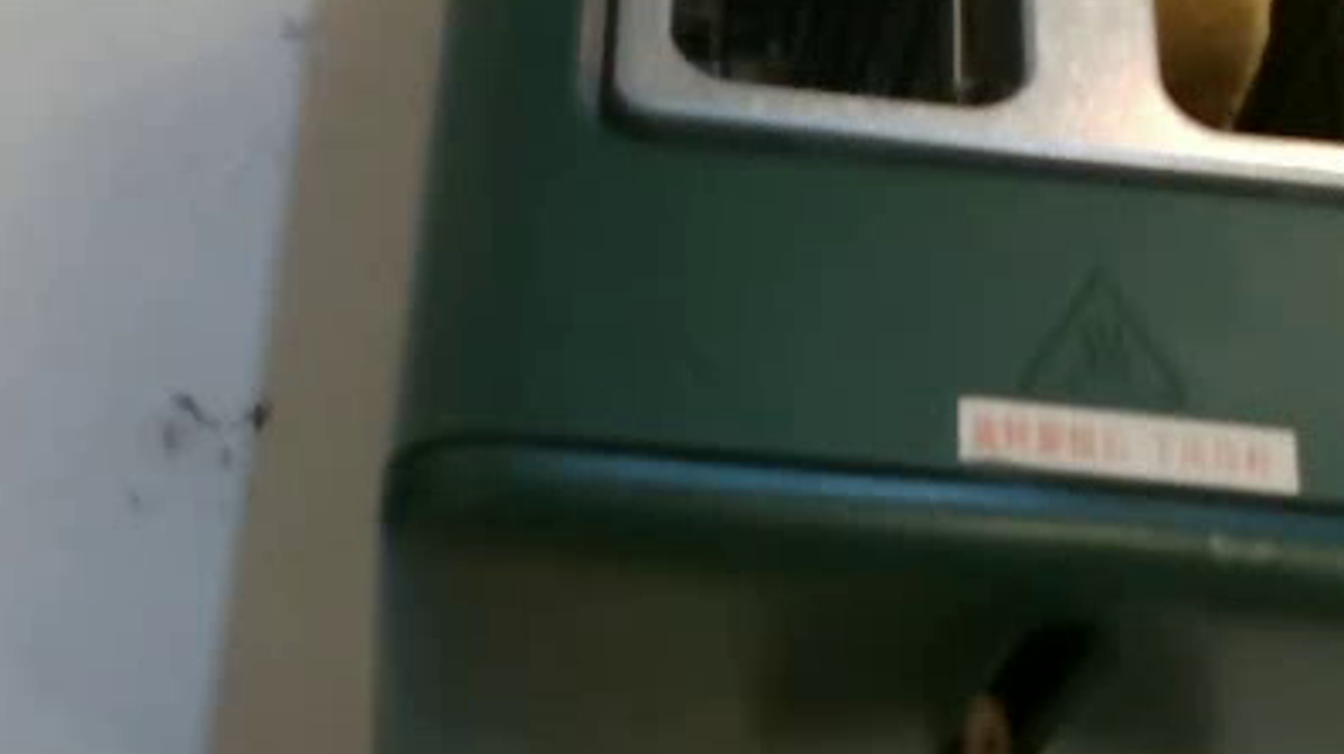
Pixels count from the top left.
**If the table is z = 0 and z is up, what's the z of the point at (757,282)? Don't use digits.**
sixteen centimetres

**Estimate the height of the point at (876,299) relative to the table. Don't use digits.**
sixteen centimetres

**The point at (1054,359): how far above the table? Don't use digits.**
sixteen centimetres

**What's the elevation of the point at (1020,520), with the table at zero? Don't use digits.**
sixteen centimetres

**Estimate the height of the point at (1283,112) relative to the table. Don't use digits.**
twelve centimetres

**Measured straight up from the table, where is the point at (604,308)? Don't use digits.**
sixteen centimetres

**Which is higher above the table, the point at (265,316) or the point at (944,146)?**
the point at (944,146)

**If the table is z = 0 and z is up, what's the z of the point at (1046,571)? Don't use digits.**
fifteen centimetres

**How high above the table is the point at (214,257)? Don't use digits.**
zero centimetres

